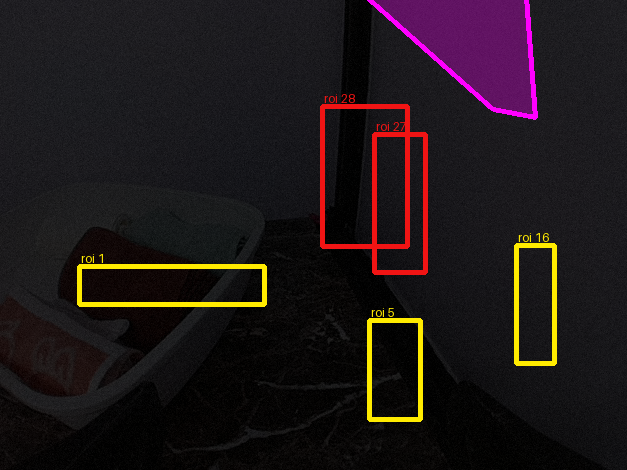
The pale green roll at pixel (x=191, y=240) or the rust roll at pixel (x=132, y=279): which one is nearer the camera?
The rust roll
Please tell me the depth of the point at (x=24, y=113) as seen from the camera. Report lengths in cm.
About 34.6 cm
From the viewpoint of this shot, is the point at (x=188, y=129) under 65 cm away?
Yes
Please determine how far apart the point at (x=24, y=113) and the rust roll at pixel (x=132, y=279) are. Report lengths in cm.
About 35.9 cm
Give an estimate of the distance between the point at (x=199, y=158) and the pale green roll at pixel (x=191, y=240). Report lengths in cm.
About 19.3 cm
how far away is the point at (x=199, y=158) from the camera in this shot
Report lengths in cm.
About 45.5 cm
